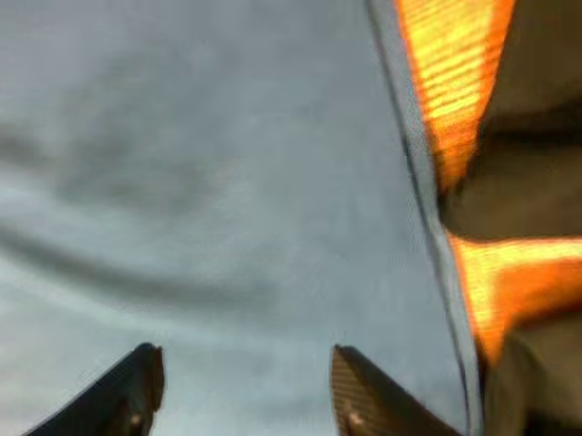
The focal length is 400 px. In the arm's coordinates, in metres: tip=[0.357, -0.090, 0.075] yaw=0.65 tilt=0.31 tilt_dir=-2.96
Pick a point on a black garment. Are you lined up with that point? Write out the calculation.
Black garment: pixel (549, 186)
Where the gripper would land: (300, 246)
Gap right in the picture ≈ 0.082 m
Gap up in the picture ≈ 0.035 m
Picture right, in the arm's axes = (cos(yaw), sin(yaw)) = (cos(0.65), sin(0.65)) = (0.796, 0.605)
Picture up, in the arm's axes = (-sin(yaw), cos(yaw)) = (-0.605, 0.796)
Move = gap right · picture right + gap up · picture up = 0.082 · (0.796, 0.605) + 0.035 · (-0.605, 0.796) = (0.044, 0.077) m
Goal = tip + move = (0.357, -0.090) + (0.044, 0.077) = (0.401, -0.013) m
Length of the move = √(0.044² + 0.077²) = 0.089 m
Lined up (within 0.02 m)? 0.089 ≥ 0.02, so no
